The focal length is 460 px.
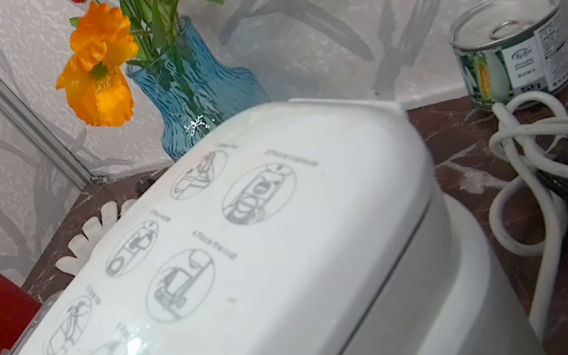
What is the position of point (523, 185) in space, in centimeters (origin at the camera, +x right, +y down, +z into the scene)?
(16.8, 0.7, 39.9)

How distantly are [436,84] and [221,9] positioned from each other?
24.0cm

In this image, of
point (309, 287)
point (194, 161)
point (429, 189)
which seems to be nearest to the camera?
point (309, 287)

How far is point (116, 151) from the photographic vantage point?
2.589ft

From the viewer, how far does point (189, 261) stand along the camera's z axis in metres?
0.124

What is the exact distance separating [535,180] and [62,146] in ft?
2.446

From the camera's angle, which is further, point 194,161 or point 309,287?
point 194,161

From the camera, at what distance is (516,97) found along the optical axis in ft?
1.435

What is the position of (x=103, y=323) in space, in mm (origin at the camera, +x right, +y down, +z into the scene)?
(-53, 40, 125)

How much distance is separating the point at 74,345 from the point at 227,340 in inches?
2.34

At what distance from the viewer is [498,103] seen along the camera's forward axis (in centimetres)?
44.3

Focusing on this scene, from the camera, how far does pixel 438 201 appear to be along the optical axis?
0.429 feet

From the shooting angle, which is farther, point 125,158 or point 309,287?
point 125,158

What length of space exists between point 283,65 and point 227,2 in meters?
0.095

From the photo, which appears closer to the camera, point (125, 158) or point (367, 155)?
point (367, 155)

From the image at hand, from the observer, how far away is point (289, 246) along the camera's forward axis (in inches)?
4.50

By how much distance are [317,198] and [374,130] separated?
1.02 inches

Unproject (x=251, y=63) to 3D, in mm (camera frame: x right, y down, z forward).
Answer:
(-45, -130, 582)

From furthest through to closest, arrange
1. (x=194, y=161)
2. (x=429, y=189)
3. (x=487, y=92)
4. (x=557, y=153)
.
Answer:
(x=487, y=92) → (x=557, y=153) → (x=194, y=161) → (x=429, y=189)

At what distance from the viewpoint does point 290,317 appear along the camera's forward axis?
0.102m

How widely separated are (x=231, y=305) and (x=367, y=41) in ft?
1.499

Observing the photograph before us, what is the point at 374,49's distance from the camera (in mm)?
529

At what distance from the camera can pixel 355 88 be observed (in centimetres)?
56.8
